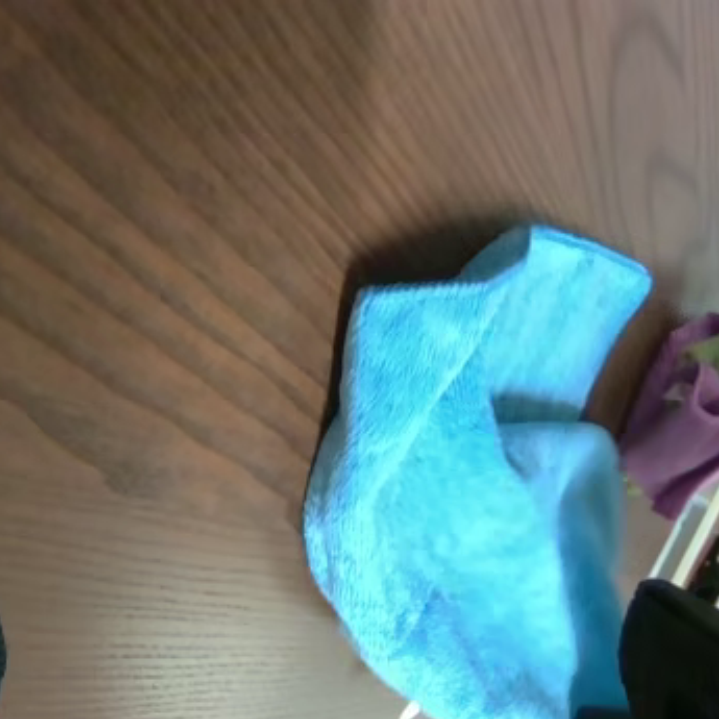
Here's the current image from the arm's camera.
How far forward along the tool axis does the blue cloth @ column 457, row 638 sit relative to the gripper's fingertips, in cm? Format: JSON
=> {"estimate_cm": 13.5}
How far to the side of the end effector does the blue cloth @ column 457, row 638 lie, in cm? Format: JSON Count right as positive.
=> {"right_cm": 6.7}
